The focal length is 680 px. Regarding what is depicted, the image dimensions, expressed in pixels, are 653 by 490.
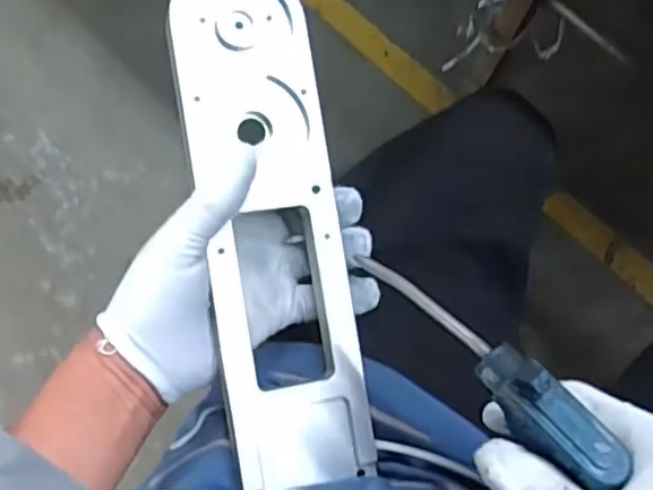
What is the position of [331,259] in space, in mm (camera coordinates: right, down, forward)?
(2, 9, 393)

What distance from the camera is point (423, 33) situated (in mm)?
931

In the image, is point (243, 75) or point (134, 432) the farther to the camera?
point (243, 75)

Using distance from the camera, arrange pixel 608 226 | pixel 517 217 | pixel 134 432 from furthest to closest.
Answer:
pixel 608 226, pixel 517 217, pixel 134 432

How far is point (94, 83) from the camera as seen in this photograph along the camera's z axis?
1.004 metres

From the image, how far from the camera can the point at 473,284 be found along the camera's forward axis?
0.464 m

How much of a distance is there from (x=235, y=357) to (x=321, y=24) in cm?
69.9

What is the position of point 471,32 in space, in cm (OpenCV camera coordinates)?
(16.1, -23.7, 78.4)

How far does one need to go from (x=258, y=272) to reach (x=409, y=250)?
0.119 metres

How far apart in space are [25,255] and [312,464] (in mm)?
755

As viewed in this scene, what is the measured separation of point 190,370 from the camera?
36.9 centimetres

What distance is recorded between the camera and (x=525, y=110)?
56.2 cm

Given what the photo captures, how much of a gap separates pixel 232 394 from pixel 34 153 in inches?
29.55

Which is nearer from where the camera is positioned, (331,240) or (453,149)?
(331,240)

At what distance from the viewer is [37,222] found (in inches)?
38.67

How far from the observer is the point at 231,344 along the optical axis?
367 millimetres

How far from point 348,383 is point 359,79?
0.666 m

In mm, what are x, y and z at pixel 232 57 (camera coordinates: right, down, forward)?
(-53, -106, 388)

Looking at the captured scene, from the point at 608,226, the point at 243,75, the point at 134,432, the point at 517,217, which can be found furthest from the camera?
the point at 608,226

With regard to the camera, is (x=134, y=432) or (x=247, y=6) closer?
(x=134, y=432)

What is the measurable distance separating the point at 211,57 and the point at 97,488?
239 mm

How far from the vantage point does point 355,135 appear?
0.994m

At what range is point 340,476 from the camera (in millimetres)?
385
